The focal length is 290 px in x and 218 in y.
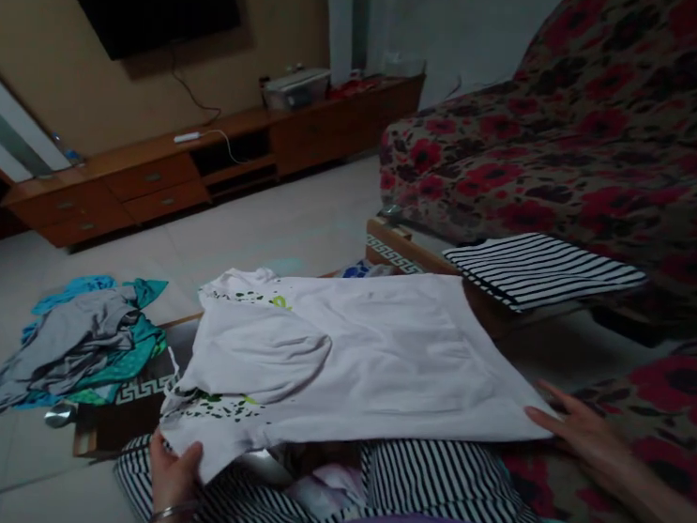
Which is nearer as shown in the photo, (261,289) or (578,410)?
(578,410)

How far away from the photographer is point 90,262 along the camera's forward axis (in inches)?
58.94

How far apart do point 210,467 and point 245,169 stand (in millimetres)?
1890

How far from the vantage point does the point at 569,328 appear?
1.14 meters

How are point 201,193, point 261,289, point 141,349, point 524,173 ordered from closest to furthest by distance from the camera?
point 141,349, point 261,289, point 524,173, point 201,193

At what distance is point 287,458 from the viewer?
630mm

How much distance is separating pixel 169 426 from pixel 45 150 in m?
2.06

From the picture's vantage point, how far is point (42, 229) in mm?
1343

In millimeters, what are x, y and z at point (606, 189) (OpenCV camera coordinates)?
(563, -208, 937)

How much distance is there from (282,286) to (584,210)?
79.3cm

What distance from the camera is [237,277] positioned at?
2.186 ft

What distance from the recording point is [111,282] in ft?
2.16

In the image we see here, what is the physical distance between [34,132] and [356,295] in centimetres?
203.2

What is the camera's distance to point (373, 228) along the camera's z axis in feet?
3.34

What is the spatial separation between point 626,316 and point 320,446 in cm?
96.2

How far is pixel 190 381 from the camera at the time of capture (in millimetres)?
408

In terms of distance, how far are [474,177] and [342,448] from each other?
1068mm

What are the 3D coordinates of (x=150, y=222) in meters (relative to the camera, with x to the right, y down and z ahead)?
(-1.242, -0.352, 1.653)

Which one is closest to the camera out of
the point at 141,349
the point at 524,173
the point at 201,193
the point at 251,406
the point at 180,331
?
the point at 251,406

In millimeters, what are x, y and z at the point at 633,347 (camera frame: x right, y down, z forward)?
(728, 319, 1028)

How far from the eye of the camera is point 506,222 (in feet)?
3.69

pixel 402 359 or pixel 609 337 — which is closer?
pixel 402 359

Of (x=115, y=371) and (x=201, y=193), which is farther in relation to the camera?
(x=201, y=193)
